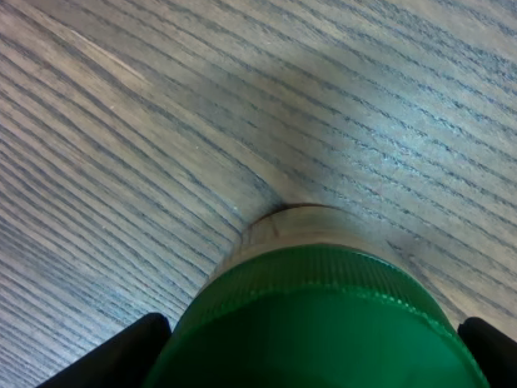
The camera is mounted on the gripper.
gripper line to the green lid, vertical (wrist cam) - 2.3 centimeters up
